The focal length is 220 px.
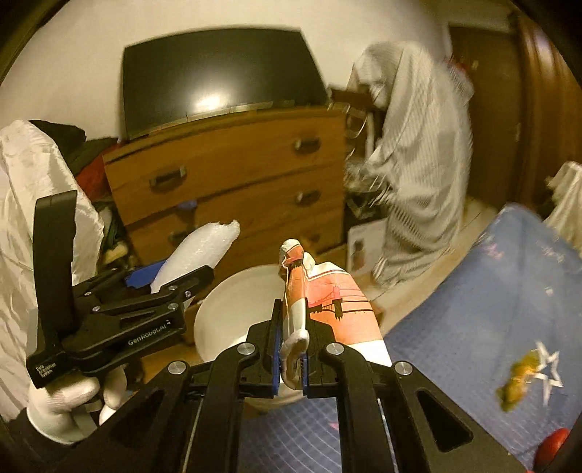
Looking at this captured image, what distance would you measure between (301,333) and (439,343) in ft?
1.096

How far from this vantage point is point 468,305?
1.057ft

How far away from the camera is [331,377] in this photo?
0.211 ft

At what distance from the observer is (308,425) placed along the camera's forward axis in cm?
20.8

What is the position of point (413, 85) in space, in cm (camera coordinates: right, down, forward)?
(63.0, -84.2, 78.7)

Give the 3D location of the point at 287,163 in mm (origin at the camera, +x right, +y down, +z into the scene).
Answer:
(-9, -248, 616)

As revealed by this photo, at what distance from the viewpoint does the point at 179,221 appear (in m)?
0.548

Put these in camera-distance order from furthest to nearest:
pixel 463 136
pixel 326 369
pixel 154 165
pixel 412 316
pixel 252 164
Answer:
pixel 463 136 > pixel 252 164 > pixel 154 165 > pixel 412 316 > pixel 326 369

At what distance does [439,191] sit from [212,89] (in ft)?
3.821

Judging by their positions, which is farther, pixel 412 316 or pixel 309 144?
pixel 309 144

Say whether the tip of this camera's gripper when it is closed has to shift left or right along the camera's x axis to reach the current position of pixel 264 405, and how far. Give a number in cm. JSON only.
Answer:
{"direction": "left", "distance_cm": 3.6}

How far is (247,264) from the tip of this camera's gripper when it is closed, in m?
0.622

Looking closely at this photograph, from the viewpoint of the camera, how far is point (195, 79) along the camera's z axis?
1.778 feet

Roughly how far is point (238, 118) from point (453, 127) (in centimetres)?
129.2

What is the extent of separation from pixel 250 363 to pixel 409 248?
115.0 cm

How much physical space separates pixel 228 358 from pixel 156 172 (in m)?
0.531

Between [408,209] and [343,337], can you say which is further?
[408,209]

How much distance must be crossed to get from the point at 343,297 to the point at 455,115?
1.598 meters

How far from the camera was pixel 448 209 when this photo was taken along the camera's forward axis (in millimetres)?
1065

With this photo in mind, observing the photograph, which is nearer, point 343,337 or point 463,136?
point 343,337

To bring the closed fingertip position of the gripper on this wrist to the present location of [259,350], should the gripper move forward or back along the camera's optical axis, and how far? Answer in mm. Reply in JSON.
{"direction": "back", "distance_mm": 51}

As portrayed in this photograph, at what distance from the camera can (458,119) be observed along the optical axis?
3.229ft

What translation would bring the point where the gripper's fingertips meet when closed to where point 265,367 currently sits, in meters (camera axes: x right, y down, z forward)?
(-0.010, 0.005, -0.059)

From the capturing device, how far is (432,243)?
1.065m

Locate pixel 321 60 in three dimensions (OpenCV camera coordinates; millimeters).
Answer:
(155, -956, 821)

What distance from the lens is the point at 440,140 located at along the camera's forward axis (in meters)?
0.875

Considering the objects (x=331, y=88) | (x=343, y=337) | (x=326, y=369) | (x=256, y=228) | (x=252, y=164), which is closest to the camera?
(x=326, y=369)
